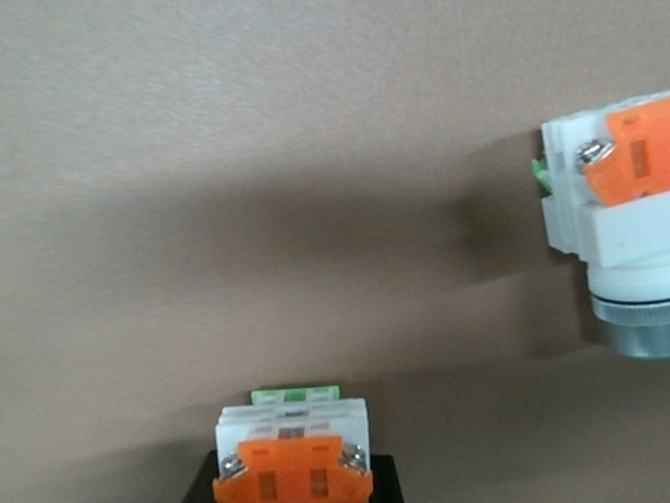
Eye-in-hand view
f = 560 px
Query: i need the depth for the white blocky button at pixel column 293, row 470
Result: I'd estimate 127 millimeters.
Query: distance from camera to the spot at column 56, row 281?
Result: 146 millimeters from the camera.
Query: distance camera the spot at column 280, row 124
Result: It's roughly 143 millimeters from the lens.
Query: The spot at column 607, row 75: more than 280 millimeters from the lens or not? Reply YES or NO.
Result: NO
Query: Please report the distance between the lens and the spot at column 575, row 224.
Result: Maybe 137 millimeters.
Query: Am I right that the spot at column 458, row 463 is closer to the camera than the spot at column 32, row 101, or not? Reply YES or NO.
Result: NO
Query: Could you estimate how far the spot at column 450, row 337 is from the camera?
Result: Roughly 156 millimeters from the viewpoint.
Query: what's the real distance the white blocky button at pixel column 293, row 470 to the spot at column 280, row 124
Result: The distance is about 84 millimeters.
